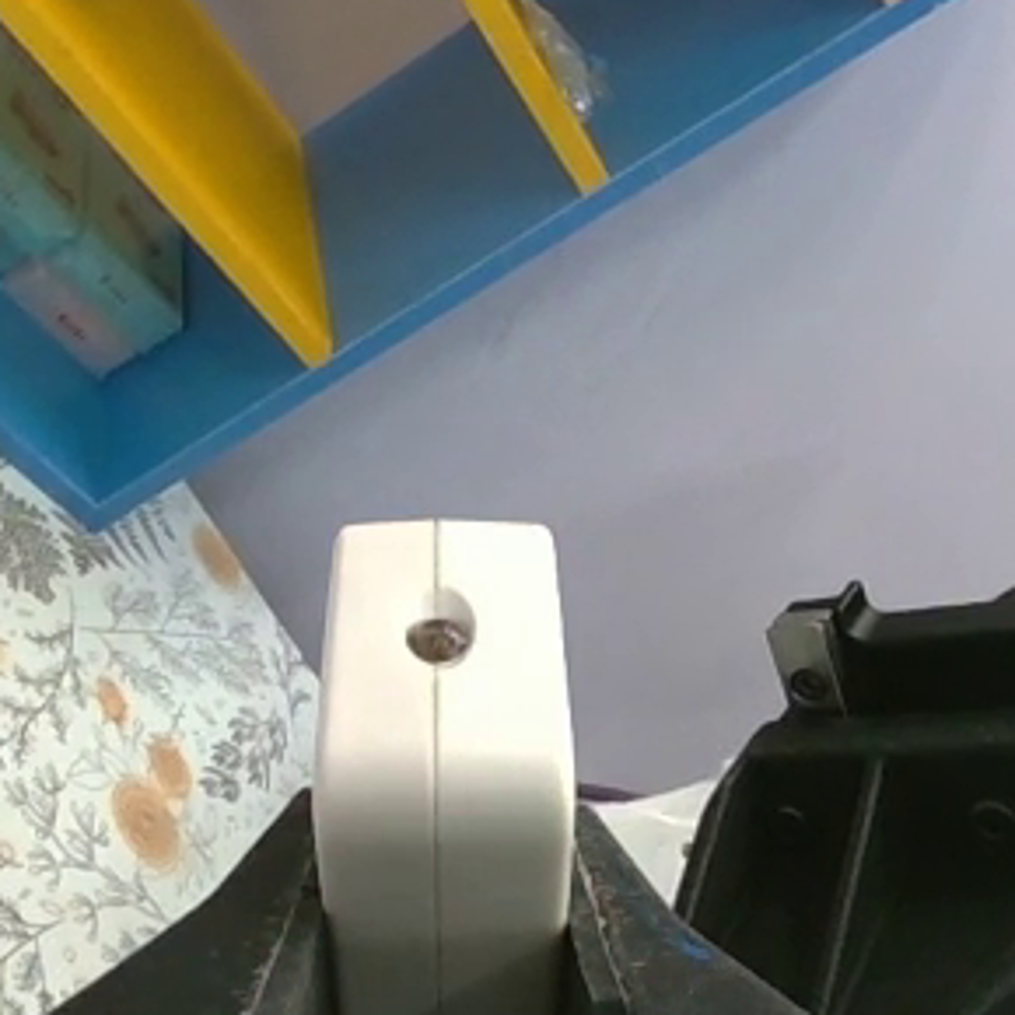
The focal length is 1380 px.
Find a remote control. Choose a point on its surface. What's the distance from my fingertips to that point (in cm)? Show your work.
Where the fingertips would meet: pixel (453, 826), depth ≈ 14.9 cm
Remote control: pixel (442, 719), depth ≈ 10.1 cm
Ahead = object depth - fingertip depth = 10.1 - 14.9 = -4.8 cm
Right of the fingertips ≈ 0.0 cm
Down from the fingertips ≈ -1.4 cm
Distance = sqrt(ahead^2 + right^2 + down^2) = sqrt((-4.8)^2 + 0.0^2 + (-1.4)^2) = 5.0 cm
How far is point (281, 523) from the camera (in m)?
0.791
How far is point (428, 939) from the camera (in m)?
0.105
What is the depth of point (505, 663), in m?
0.106
